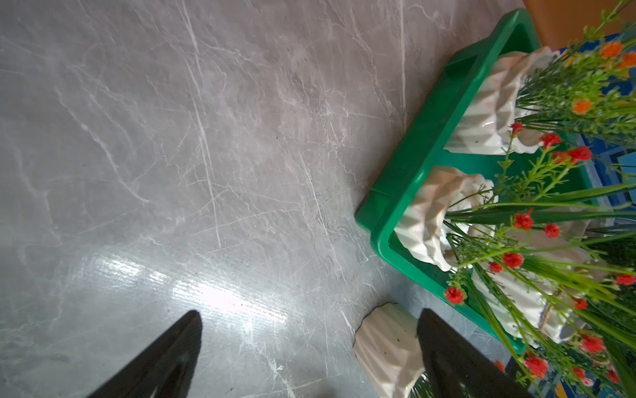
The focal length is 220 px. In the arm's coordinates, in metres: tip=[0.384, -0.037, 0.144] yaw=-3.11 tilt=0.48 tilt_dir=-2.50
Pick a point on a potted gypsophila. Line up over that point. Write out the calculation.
Potted gypsophila: at (559, 274)
Where the gripper would land: (258, 225)
Gap right in the picture ≈ 0.149 m
Gap up in the picture ≈ -0.001 m
Picture right, in the arm's axes = (cos(yaw), sin(yaw)) = (cos(-3.11), sin(-3.11)) = (-1.000, -0.032)
Picture up, in the arm's axes = (-sin(yaw), cos(yaw)) = (0.032, -1.000)
Move = gap right × picture right + gap up × picture up = 0.149 × (-1.000, -0.032) + (-0.001) × (0.032, -1.000) = (-0.149, -0.004) m
Target = tip + move = (0.384, -0.037) + (-0.149, -0.004) = (0.235, -0.041) m
Distance to move = √((-0.149)² + (-0.004)²) = 0.149 m
Lined up to begin with (within 0.02 m)? 0.149 ≥ 0.02, so no
